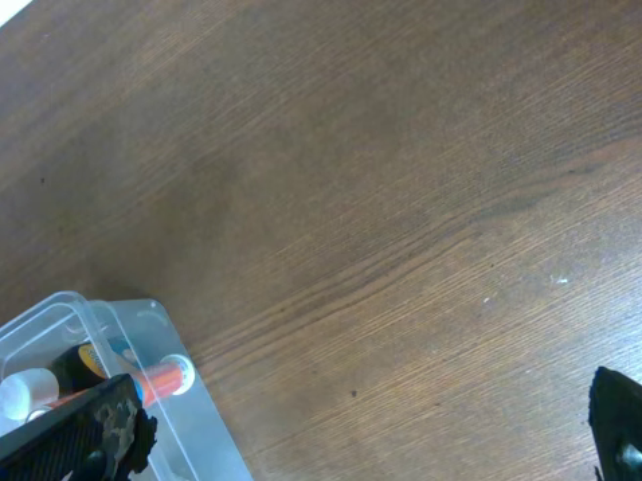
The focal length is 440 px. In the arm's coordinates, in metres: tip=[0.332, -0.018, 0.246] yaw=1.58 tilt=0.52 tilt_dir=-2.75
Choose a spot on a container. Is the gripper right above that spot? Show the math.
Container: pixel (195, 456)
Where the gripper would land: (417, 300)
Gap right in the image ~ -0.163 m
Gap up in the image ~ -0.118 m
Image right, in the arm's axes = (cos(yaw), sin(yaw)) = (cos(1.58), sin(1.58)) = (-0.009, 1.000)
Image up, in the arm's axes = (-sin(yaw), cos(yaw)) = (-1.000, -0.009)
Move = gap right * image right + gap up * image up = -0.163 * (-0.009, 1.000) + (-0.118) * (-1.000, -0.009) = (0.119, -0.162) m
Target = tip + move = (0.332, -0.018) + (0.119, -0.162) = (0.451, -0.180) m
Distance to move = sqrt(0.119**2 + (-0.162)**2) = 0.201 m
Lined up (within 0.02 m)? 0.201 >= 0.02, so no
